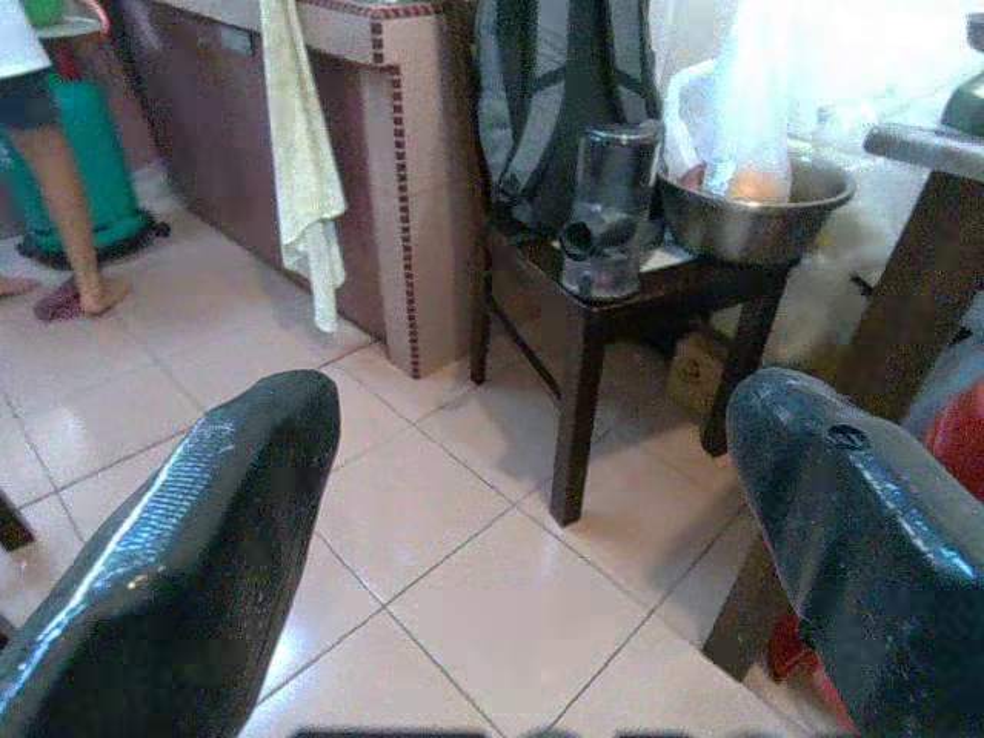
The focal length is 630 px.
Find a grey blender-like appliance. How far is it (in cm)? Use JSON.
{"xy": [608, 231], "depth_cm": 73.7}
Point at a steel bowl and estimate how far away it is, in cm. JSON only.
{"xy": [755, 209], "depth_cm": 82.1}
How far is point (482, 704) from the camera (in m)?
0.796
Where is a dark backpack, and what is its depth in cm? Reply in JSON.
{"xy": [560, 94], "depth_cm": 87.0}
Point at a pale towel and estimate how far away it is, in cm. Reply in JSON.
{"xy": [302, 154], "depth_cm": 108.1}
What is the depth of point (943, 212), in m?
0.447
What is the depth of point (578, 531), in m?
1.000
